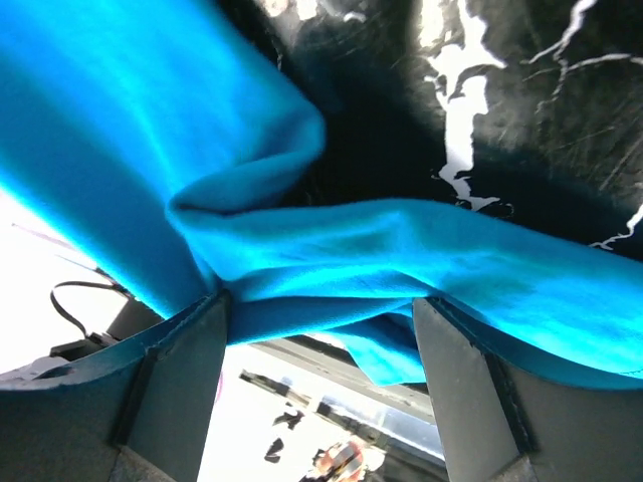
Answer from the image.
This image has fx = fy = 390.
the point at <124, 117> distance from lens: 9.8 cm
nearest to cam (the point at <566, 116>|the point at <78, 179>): The point at <566, 116>
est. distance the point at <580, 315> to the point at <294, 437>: 265.1 cm
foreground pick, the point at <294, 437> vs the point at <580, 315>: The point at <580, 315>
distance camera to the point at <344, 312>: 13.5 cm
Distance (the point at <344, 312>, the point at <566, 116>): 8.9 cm
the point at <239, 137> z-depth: 9.5 cm
